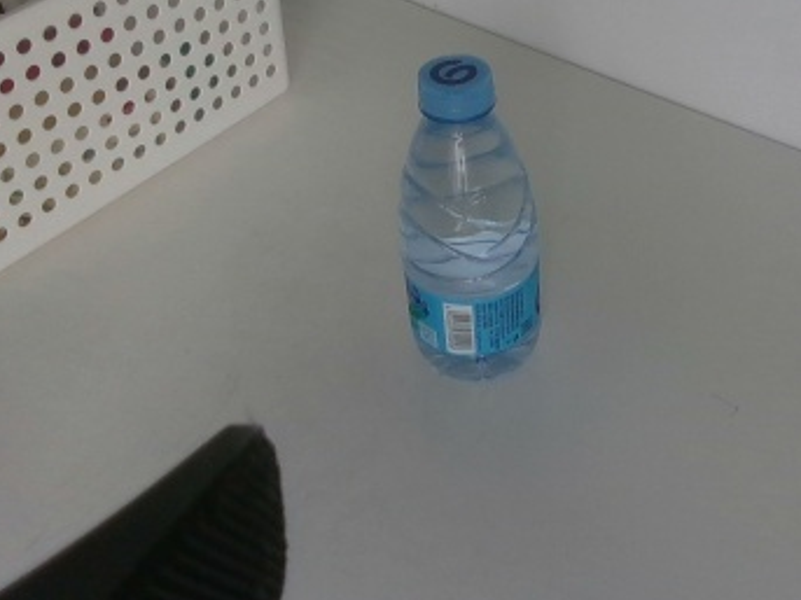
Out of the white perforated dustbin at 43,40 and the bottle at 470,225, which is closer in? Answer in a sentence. Between the white perforated dustbin at 43,40 and the bottle at 470,225, the one that comes first in depth is the bottle.
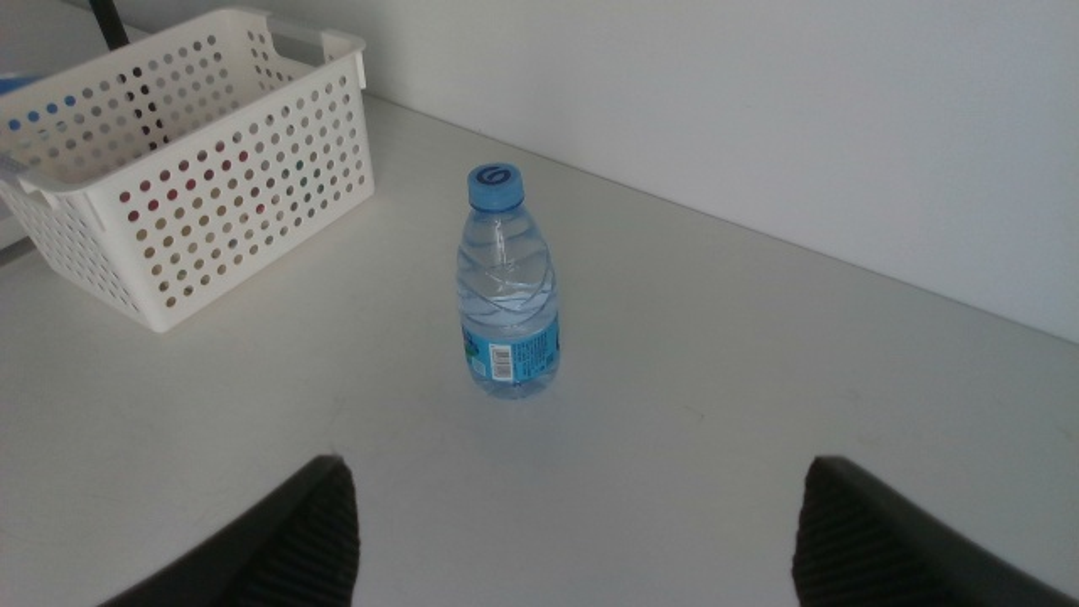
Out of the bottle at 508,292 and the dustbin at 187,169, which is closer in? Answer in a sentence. Between the bottle at 508,292 and the dustbin at 187,169, the one that comes first in depth is the bottle.
